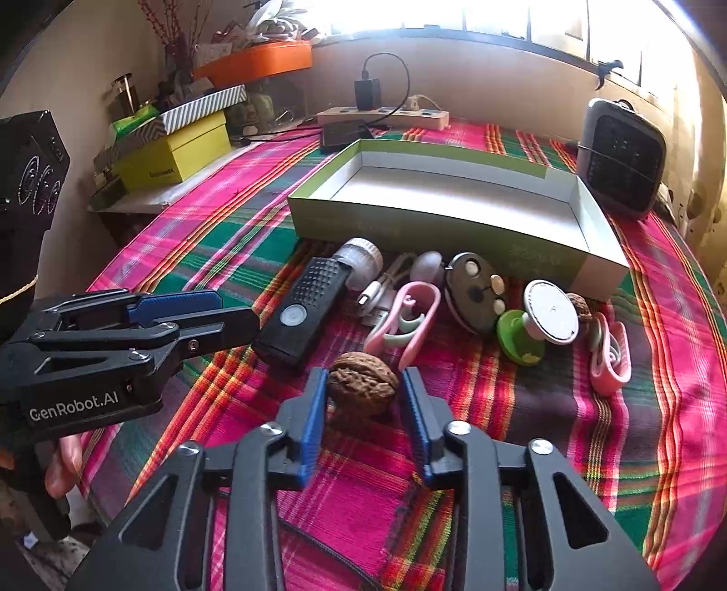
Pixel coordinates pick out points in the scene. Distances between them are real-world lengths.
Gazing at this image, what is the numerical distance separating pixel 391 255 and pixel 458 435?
0.134 metres

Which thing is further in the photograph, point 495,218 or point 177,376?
point 495,218

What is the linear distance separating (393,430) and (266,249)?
163 mm

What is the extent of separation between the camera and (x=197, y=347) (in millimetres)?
97

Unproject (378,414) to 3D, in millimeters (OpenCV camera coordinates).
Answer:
(8, 49, 119)

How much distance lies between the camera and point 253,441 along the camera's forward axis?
0.071 meters

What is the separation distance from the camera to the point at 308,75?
0.517 metres

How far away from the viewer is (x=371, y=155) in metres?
0.277

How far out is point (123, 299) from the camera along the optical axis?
0.113 meters

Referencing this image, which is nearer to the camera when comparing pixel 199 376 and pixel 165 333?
pixel 165 333

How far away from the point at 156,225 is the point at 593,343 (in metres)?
0.448

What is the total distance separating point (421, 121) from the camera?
1.314 ft

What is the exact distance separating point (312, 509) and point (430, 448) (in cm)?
6.3

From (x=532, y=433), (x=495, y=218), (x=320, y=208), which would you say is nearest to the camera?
(x=532, y=433)

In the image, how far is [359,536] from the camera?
0.084m

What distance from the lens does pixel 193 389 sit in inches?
5.23

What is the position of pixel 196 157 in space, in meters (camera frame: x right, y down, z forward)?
(-0.295, -0.264, 0.387)

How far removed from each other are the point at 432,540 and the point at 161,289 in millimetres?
252

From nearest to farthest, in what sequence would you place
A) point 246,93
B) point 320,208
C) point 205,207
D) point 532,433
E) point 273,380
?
1. point 532,433
2. point 273,380
3. point 320,208
4. point 205,207
5. point 246,93

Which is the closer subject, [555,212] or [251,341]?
[251,341]

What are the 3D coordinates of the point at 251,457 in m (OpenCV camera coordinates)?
(-0.030, 0.041, 0.064)

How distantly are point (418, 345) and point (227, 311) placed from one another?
8.8cm

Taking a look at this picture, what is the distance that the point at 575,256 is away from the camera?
0.428ft
